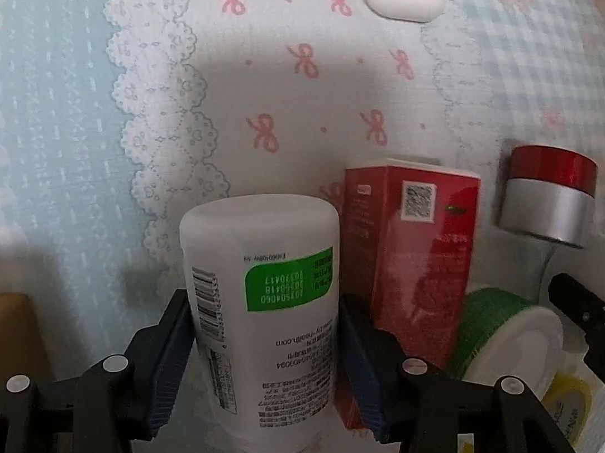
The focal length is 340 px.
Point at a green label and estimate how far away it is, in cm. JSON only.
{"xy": [274, 286], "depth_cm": 8.5}
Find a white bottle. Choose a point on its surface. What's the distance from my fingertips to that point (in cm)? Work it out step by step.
Where the fingertips would meet: at (264, 311), depth: about 13.1 cm
White bottle: at (261, 256), depth: about 8.3 cm
Forward = object depth - fingertip depth = 8.3 - 13.1 = -4.8 cm
Right of the fingertips: about -0.1 cm
Down from the fingertips: about -2.6 cm
Distance = sqrt(forward^2 + right^2 + down^2) = sqrt((-4.8)^2 + (-0.1)^2 + (-2.6)^2) = 5.5 cm
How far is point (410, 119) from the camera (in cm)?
13.1
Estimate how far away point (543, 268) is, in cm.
14.9
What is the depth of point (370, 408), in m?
0.072
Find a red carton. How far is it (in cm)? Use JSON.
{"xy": [407, 221], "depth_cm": 9.8}
